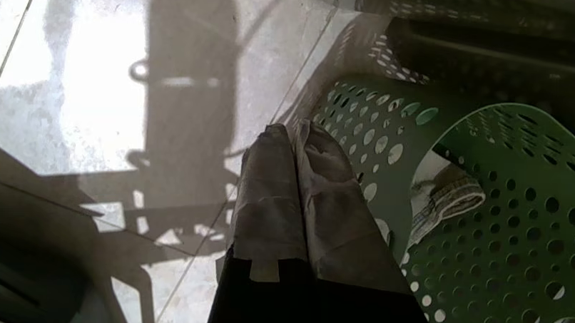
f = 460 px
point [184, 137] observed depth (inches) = 24.7
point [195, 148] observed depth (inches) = 25.1
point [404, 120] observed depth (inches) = 16.6
